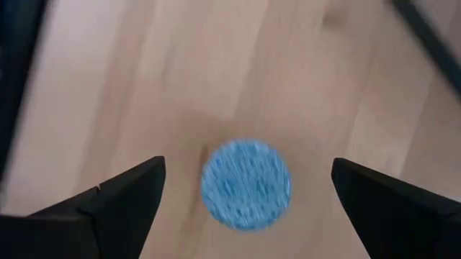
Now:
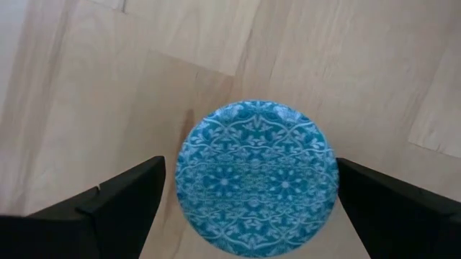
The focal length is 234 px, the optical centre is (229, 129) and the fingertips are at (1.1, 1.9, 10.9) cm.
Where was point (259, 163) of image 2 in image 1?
[247, 177]
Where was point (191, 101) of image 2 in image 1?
[205, 138]
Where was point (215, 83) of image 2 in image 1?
[220, 125]
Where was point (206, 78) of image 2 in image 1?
[215, 122]
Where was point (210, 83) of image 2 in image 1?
[217, 126]
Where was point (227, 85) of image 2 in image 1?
[228, 127]
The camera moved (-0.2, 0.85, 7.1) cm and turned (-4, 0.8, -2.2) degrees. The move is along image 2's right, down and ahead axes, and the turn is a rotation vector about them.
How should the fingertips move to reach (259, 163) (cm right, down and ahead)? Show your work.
Match in image 1: (247, 177)
Lens distortion: small
Corrected for the turn = (247, 177) rotated by (4, -0.8, 2.2) degrees = (242, 161)
Parallax in x = 242 − 259 = -17 px
Pixels from centre = 242 − 229 = 13 px
Depth = (focal length × move right − pixels from centre × move ahead) / parallax = (234 × (-0.2) − 13 × 7.1) / (-17) = (-46.8 − 92.3) / (-17) = -139.1 / (-17) = 8.2 cm
Right of the camera = (x − centre x) × depth / focal length = (259 − 229) × 8.2 / 234 = 1.1 cm
Down from the camera = (y − centre y) × depth / focal length = (163 − 129) × 8.2 / 234 = 1.2 cm
Offset = (right, down, depth) − fingertips = (1.1, 1.2, 8.2) − (1.1, 1.9, 10.9) = (0.0, -0.7, -2.7) cm
Between the fingers? maybe
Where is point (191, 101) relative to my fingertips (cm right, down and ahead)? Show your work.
Match in image 1: (205, 138)
Lens distortion: small
Corrected for the turn = (205, 138) rotated by (4, -0.8, 2.2) degrees = (202, 121)
Parallax in y = 121 − 101 = 20 px
Pixels from centre = 121 − 129 = -8 px
Depth = (focal length × move down − pixels from centre × move ahead) / parallax = (234 × 0.85 − (-8) × 7.1) / 20 = (198.9 − (-56.8)) / 20 = 255.7 / 20 = 12.8 cm
Right of the camera = (x − centre x) × depth / focal length = (191 − 229) × 12.8 / 234 = -2.1 cm
Down from the camera = (y − centre y) × depth / focal length = (101 − 129) × 12.8 / 234 = -1.5 cm
Offset = (right, down, depth) − fingertips = (-2.1, -1.5, 12.8) − (1.1, 1.9, 10.9) = (-3.2, -3.4, 1.9) cm
Between the fingers? no
